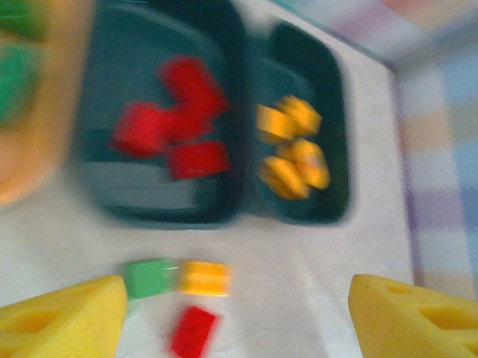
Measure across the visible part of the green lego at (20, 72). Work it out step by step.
Real size ≈ 5.1 cm
Endpoints: (20, 45), (20, 112)
Size in pixels = 112 − 45 = 67 px
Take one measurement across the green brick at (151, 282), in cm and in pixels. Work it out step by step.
Real size ≈ 3.2 cm
Endpoints: (149, 260), (153, 295)
Size in pixels = √((153 − 149)² + (295 − 260)²) = 35 px
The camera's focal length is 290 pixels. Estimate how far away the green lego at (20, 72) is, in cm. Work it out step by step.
Distance = focal length × real size ÷ size in pixels = 290 × 5.1 ÷ 67 = 22.1 cm
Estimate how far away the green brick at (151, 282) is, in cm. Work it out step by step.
Distance = focal length × real size ÷ size in pixels = 290 × 3.2 ÷ 35 = 26.5 cm
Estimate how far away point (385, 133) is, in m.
0.593
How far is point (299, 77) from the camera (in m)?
0.437
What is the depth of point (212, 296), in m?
0.315
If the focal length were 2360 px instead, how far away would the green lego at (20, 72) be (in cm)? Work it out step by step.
Distance = focal length × real size ÷ size in pixels = 2360 × 5.1 ÷ 67 = 179.6 cm
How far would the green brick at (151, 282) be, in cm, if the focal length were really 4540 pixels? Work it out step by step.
Distance = focal length × real size ÷ size in pixels = 4540 × 3.2 ÷ 35 = 415.1 cm
